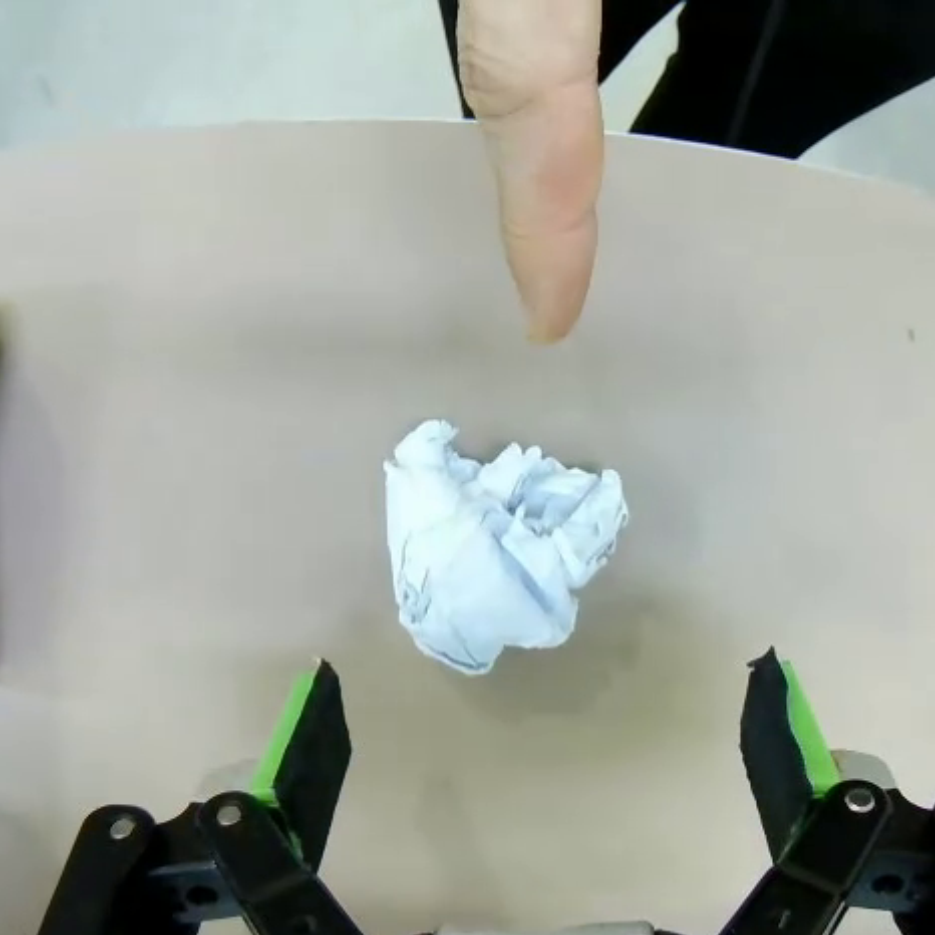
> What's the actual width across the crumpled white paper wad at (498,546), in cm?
about 4.8 cm
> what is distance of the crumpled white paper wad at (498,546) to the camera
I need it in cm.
about 16.0 cm
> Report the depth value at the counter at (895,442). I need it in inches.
about 7.2 in
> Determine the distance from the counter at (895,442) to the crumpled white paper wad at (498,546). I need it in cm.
about 11.6 cm
